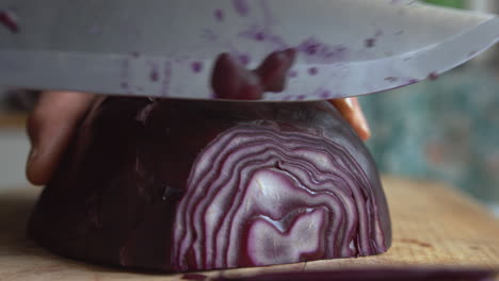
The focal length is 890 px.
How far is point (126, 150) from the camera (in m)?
0.362
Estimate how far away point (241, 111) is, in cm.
36.5
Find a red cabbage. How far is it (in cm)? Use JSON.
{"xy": [211, 187], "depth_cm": 34.6}
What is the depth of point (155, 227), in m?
0.343
